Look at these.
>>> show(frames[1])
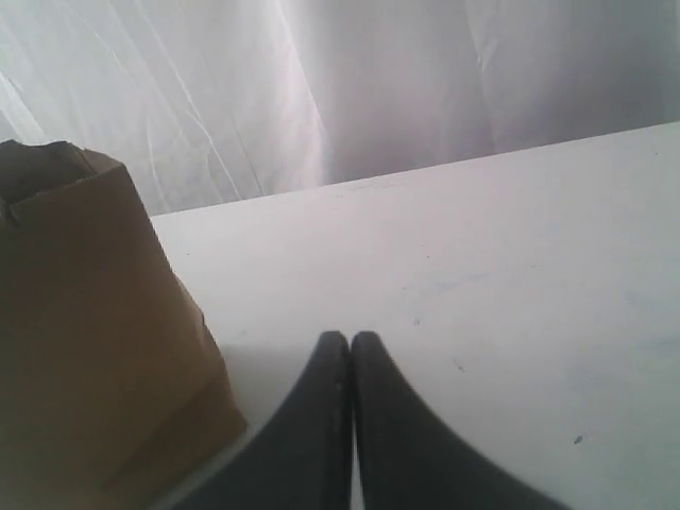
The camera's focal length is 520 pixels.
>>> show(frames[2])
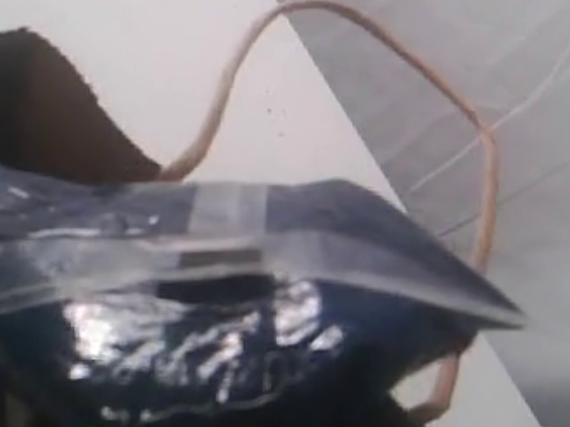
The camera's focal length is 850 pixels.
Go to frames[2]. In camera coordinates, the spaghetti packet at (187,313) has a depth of 8.9 centimeters.
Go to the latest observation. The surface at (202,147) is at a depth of 55.7 centimeters.
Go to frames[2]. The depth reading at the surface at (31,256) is 9.2 centimeters.
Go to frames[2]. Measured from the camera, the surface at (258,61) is 65.4 centimeters away.
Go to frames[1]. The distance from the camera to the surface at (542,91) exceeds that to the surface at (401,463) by 65.6 centimeters.
